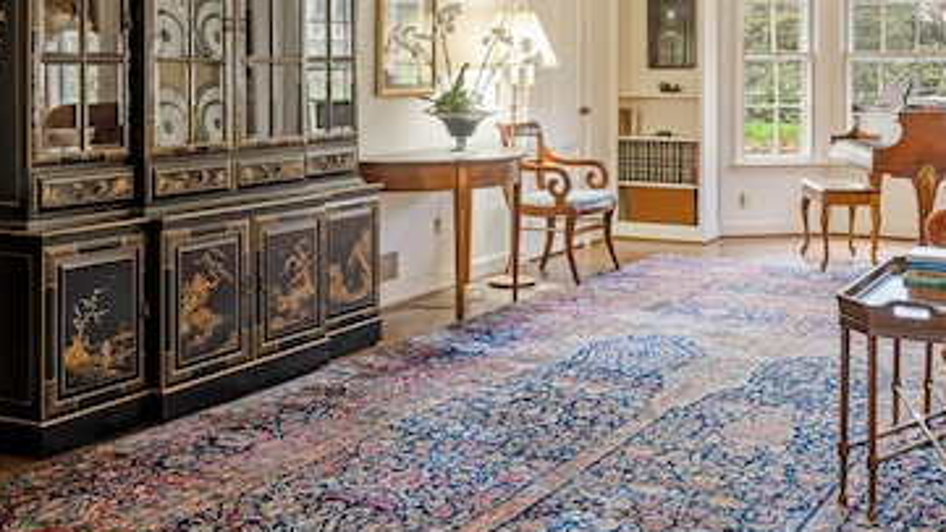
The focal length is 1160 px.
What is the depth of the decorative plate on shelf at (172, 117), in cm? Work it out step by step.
Edges: (169, 87), (171, 148)
Real size ≈ 21.9 cm
Size in pixels = √((171 − 169)² + (148 − 87)²) = 61 px
Distance = focal length × real size ÷ size in pixels = 1160 × 21.9 ÷ 61 = 416.5 cm
